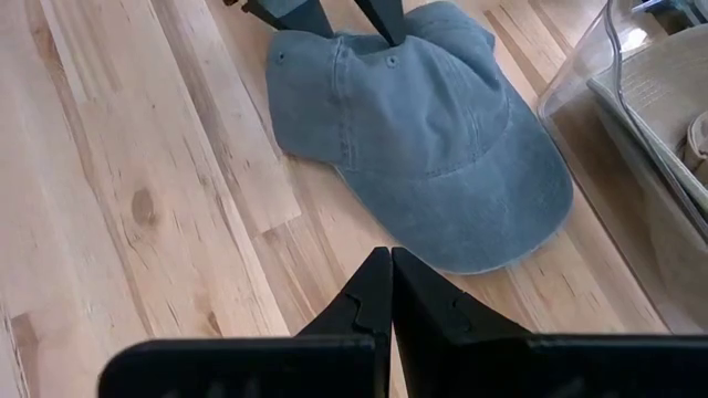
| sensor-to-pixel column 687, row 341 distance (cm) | 4 |
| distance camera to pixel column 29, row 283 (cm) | 26 |
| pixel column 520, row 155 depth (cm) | 27 |
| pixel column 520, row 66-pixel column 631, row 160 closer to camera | pixel column 631, row 160 |
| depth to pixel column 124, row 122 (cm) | 29 |
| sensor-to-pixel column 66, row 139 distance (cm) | 29 |
